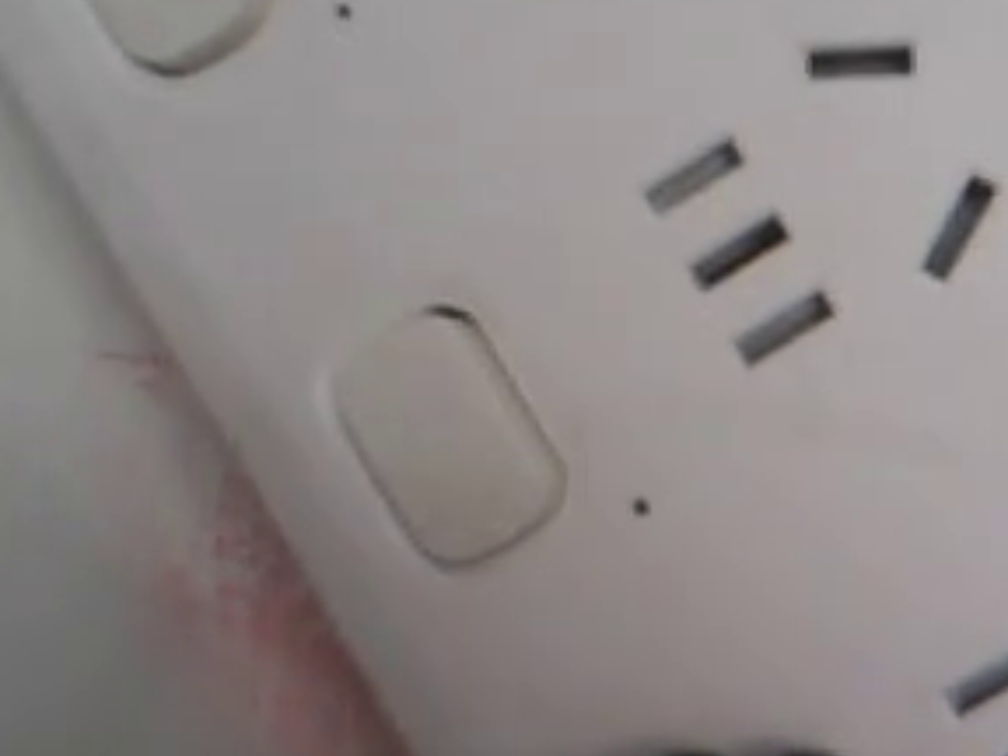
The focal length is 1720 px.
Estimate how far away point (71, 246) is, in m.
0.14
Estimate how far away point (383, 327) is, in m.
0.12
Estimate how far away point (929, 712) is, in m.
0.12
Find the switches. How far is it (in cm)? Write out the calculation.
Location: (442, 435)
Edges: (383, 335), (514, 546)
Size in the image = √((514 − 383)² + (546 − 335)²) = 248 px
Real size ≈ 1.8 cm
Distance from the camera = focal length × real size ÷ size in the image = 1720 × 1.8 ÷ 248 = 12.5 cm
